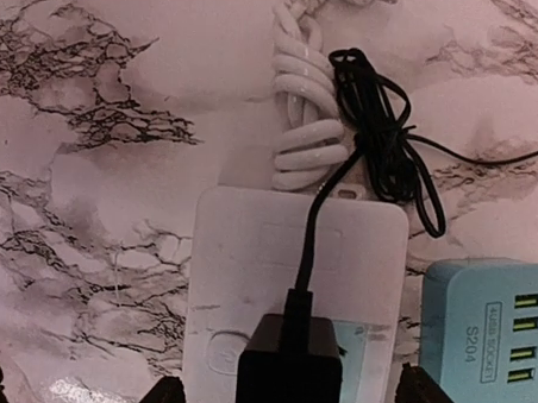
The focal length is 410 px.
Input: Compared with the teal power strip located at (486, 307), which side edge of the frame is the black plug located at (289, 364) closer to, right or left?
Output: left
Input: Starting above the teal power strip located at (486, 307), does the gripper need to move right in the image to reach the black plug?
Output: no
